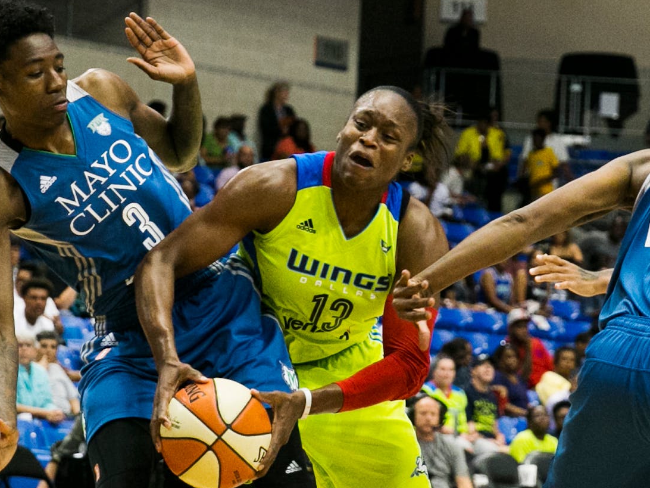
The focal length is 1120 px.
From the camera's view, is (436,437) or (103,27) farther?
(103,27)

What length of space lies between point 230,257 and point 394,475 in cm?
110

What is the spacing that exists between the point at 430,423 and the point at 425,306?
492 cm

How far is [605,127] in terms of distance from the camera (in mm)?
16845

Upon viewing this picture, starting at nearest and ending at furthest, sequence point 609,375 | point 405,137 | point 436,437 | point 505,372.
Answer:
point 609,375 → point 405,137 → point 436,437 → point 505,372

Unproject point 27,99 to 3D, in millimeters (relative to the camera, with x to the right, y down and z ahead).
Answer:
(-1028, -498, 3914)

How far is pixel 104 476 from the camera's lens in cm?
368

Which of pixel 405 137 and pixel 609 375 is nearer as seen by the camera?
pixel 609 375

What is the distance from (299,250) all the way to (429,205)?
35.8 ft

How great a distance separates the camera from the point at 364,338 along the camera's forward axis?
462 cm

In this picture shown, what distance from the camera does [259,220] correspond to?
3.98 metres

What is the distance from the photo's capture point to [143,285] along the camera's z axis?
376cm

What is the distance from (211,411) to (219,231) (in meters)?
0.66

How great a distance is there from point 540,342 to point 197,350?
7824 millimetres

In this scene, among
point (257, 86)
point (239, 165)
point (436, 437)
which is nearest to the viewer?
point (436, 437)

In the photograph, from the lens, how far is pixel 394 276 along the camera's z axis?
421cm

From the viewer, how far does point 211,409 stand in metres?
3.50

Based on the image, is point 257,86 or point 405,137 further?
point 257,86

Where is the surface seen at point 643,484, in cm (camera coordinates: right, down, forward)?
(95, 72, 334)

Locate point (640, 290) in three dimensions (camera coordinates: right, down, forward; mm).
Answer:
(923, 136, 3265)

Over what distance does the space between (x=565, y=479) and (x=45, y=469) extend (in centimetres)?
524

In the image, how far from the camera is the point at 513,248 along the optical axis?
3.40 m

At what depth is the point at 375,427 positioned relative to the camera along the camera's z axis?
4.49m
